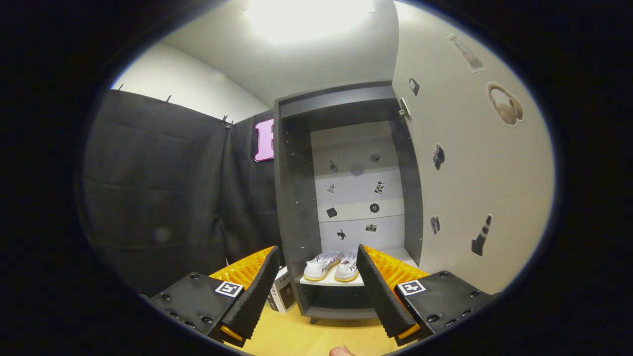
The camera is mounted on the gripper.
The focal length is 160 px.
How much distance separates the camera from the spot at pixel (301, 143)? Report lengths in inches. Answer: 22 inches.
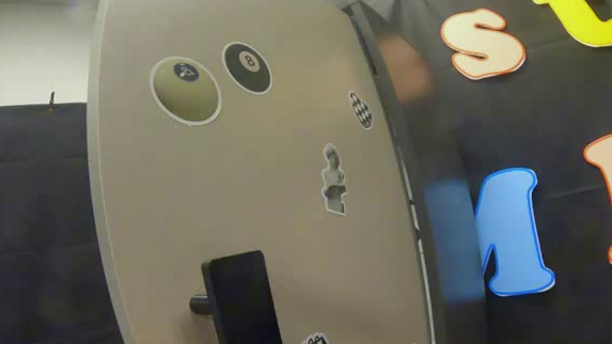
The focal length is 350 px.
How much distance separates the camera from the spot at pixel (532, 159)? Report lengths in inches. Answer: 27 inches.
